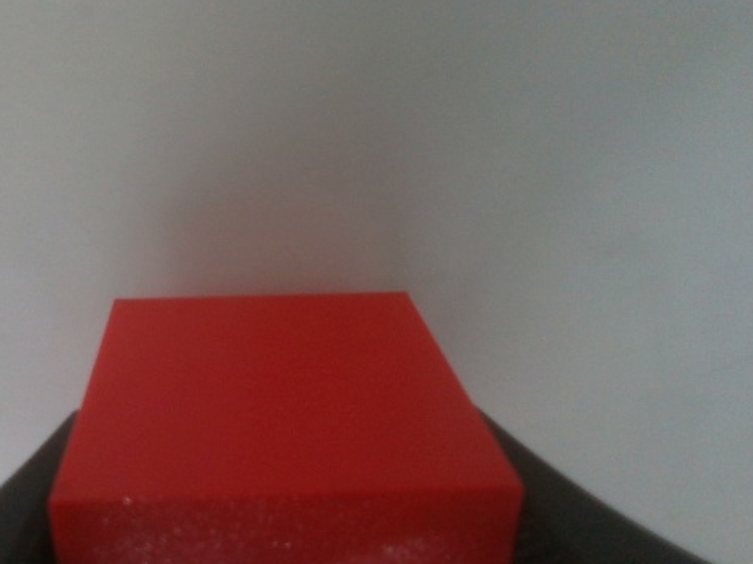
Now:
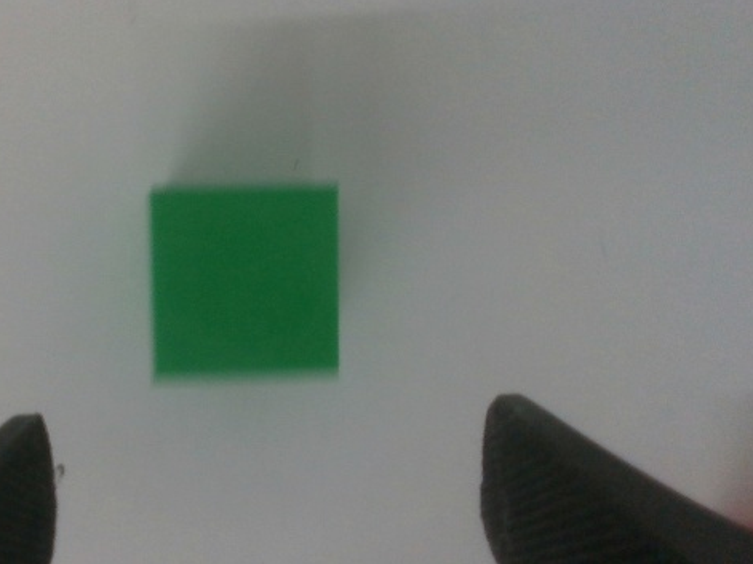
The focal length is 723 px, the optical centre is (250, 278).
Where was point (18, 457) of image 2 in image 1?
on the gripper
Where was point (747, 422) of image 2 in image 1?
out of view
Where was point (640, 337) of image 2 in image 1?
out of view
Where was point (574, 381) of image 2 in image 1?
out of view
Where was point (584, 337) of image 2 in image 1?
out of view
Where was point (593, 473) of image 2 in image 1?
on the gripper
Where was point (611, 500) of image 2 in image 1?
on the gripper
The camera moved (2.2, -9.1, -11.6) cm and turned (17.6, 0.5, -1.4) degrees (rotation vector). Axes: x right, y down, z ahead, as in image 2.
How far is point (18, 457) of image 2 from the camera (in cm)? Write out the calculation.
Match in image 1: it moves with the camera, so can't triangulate
Depth ≈ 10.4 cm
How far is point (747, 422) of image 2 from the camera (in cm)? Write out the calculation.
Match in image 1: out of view, so can't triangulate
Depth ≈ 24.8 cm
